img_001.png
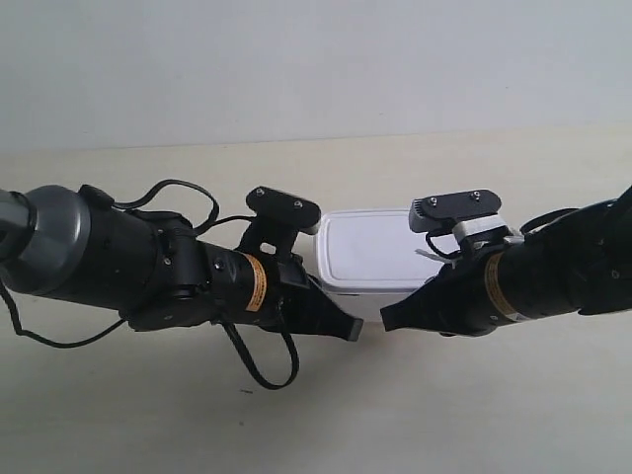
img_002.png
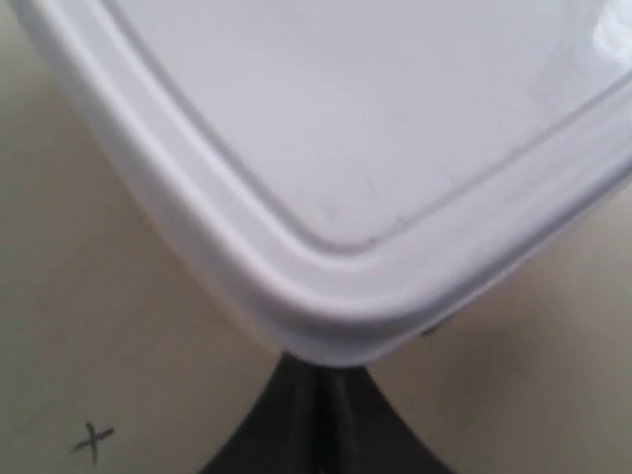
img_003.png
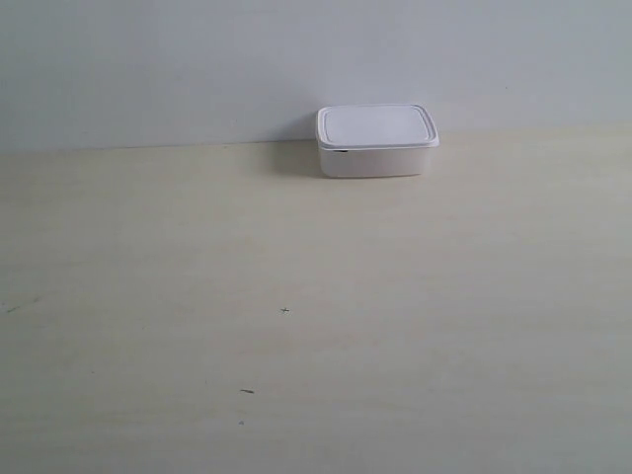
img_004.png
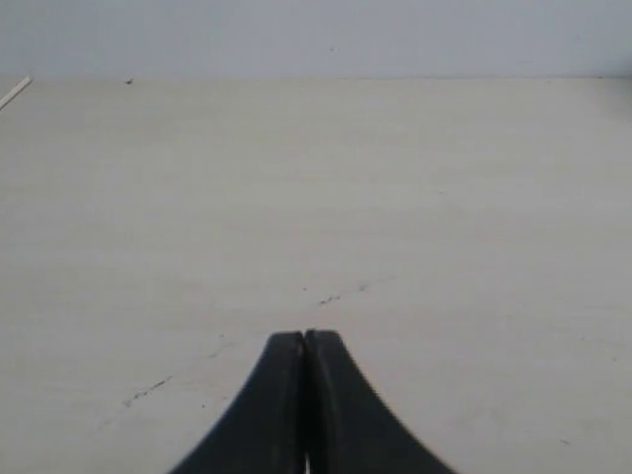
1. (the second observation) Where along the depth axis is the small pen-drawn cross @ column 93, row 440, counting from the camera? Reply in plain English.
The camera is separated from the small pen-drawn cross @ column 93, row 440 by 14.8 cm.
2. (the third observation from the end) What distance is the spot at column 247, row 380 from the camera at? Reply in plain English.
The depth at the spot at column 247, row 380 is 15.8 cm.
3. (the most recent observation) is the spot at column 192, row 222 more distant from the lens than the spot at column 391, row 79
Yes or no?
no
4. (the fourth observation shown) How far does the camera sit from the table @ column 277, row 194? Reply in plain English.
The estimated depth of the table @ column 277, row 194 from the camera is 48.6 cm.
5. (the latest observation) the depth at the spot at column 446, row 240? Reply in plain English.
The z-distance from the camera to the spot at column 446, row 240 is 43.2 cm.
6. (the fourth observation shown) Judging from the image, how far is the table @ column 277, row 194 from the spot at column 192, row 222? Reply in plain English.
Measured point to point, the table @ column 277, row 194 and the spot at column 192, row 222 are 7.3 cm apart.
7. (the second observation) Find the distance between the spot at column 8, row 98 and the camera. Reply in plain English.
The camera sees the spot at column 8, row 98 at a depth of 17.6 cm.
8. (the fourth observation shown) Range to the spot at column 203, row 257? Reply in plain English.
The spot at column 203, row 257 lies at roughly 42.2 cm from the camera.
